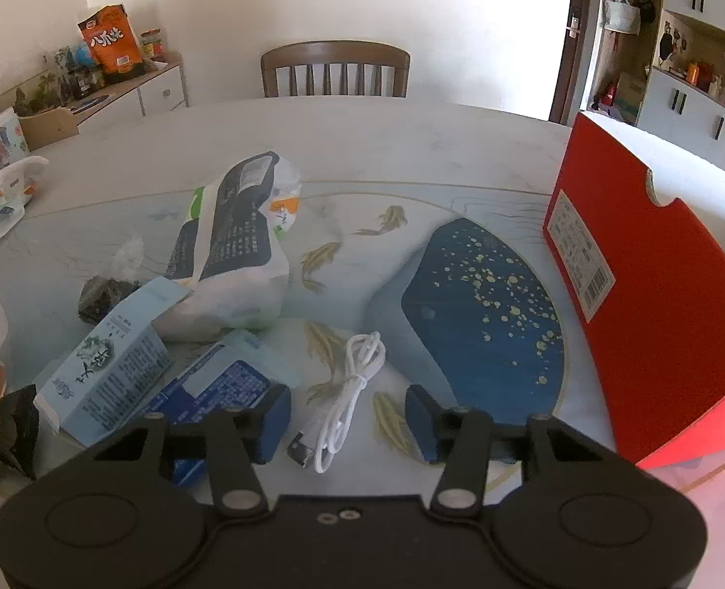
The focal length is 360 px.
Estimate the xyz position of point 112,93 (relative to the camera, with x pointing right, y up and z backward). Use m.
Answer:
(-0.596, 0.497, -0.633)

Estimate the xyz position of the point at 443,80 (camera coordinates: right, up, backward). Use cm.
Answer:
(27.4, 71.4, -104.9)

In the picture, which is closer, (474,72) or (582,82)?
(474,72)

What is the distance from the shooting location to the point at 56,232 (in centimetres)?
26.9

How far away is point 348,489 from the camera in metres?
0.138

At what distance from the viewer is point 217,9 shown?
81.9 centimetres

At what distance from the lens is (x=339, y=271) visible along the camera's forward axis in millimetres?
232

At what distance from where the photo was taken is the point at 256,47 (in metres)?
0.943

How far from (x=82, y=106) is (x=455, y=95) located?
111.3 cm

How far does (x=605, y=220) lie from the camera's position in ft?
0.599

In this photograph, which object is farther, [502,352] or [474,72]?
[474,72]

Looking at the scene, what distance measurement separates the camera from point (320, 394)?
0.558 ft

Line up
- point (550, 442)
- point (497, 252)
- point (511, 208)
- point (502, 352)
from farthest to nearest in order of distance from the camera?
point (511, 208)
point (497, 252)
point (502, 352)
point (550, 442)

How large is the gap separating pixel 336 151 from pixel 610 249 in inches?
11.03

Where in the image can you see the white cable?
[348, 391]

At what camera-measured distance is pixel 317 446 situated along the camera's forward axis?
14.5 cm

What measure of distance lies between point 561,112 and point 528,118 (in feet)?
9.052

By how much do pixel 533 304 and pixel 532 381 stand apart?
0.060 meters
